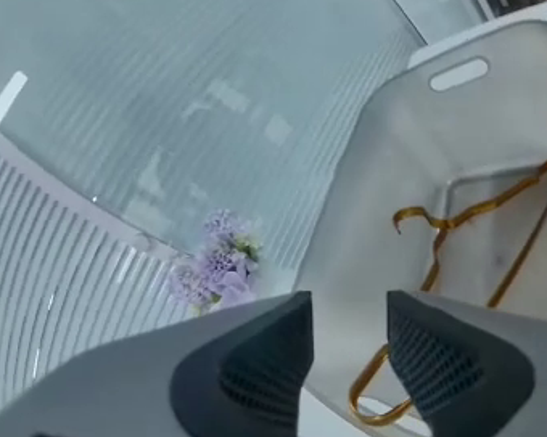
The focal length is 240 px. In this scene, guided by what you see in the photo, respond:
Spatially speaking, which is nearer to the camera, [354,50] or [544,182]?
[544,182]

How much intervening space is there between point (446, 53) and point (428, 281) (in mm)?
336

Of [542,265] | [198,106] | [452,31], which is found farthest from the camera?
[452,31]

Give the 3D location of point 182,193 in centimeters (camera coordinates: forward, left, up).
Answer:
(49.0, 17.9, 4.5)

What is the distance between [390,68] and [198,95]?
609 millimetres

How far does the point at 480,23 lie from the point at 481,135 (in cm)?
166.9

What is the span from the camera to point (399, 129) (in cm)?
30.5

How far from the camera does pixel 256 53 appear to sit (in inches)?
19.33

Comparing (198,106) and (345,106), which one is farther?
(345,106)

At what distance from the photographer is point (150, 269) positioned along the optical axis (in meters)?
0.483

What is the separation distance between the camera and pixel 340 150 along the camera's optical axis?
0.606 metres

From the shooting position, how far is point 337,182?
10.40 inches

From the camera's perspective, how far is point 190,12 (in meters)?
0.424

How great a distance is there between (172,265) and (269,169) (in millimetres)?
280

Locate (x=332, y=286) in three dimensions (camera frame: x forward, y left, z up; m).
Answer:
(0.254, -0.059, -0.074)

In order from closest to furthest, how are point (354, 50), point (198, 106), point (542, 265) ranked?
point (542, 265) < point (198, 106) < point (354, 50)

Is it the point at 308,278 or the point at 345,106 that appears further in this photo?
the point at 345,106

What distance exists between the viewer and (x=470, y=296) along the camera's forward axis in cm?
26.8

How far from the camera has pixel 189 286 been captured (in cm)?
32.2

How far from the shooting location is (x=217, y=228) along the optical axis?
34.1 cm

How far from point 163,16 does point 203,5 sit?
0.092m

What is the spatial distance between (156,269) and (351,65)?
700mm

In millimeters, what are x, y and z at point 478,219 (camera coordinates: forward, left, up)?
(291, -313, -13)
